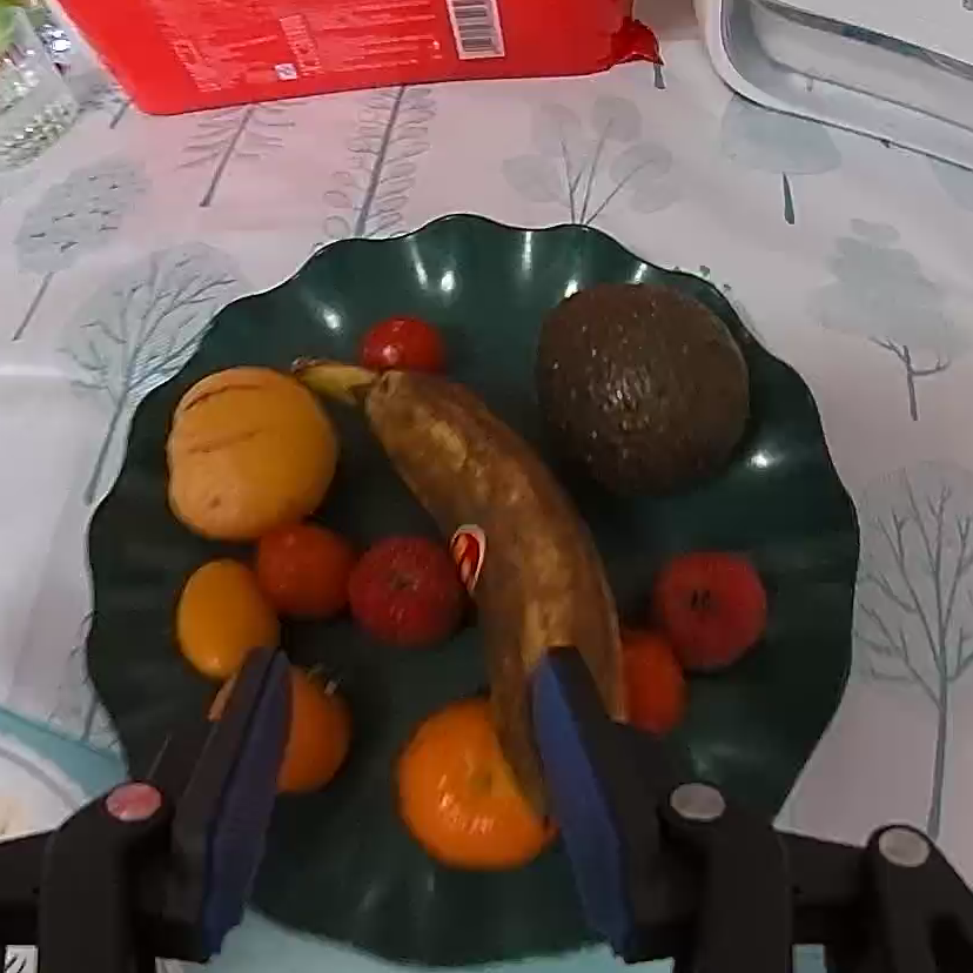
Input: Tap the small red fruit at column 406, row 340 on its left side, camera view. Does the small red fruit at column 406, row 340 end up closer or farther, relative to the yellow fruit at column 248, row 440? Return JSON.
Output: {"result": "farther"}
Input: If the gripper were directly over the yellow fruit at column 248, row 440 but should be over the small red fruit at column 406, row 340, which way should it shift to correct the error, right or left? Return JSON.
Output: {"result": "right"}
